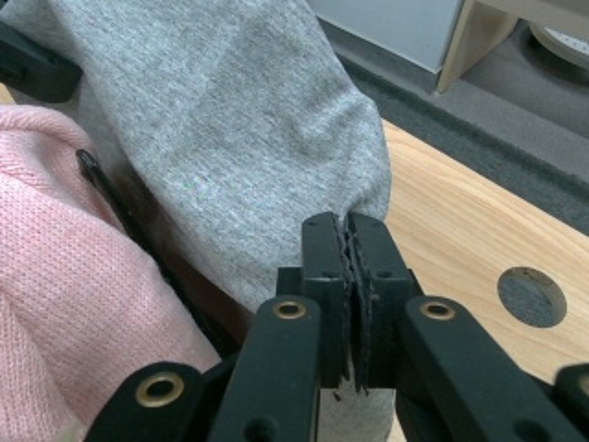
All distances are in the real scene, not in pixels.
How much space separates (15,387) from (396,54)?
4.947 feet

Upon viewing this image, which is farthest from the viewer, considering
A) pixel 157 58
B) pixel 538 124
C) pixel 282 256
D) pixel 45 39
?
pixel 538 124

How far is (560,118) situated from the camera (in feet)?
4.27

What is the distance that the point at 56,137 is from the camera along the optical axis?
0.423 feet

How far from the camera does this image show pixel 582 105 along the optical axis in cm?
133.9

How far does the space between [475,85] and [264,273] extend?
1533 mm

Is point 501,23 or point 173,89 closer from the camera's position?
point 173,89

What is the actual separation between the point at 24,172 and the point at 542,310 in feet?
1.05

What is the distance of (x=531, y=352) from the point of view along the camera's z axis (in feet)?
0.87

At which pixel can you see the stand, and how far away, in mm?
[115, 209], 132 mm

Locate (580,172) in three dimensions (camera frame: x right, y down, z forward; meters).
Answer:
(0.853, -0.146, 1.157)

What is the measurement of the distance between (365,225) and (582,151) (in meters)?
1.43

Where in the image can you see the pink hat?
[0, 256]

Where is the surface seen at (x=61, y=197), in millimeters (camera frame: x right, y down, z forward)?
(-67, -7, 117)

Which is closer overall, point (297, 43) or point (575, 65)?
point (297, 43)

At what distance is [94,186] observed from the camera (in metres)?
0.13

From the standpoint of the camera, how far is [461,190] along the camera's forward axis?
350mm

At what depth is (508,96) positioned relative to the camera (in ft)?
4.51

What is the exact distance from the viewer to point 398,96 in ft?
4.51
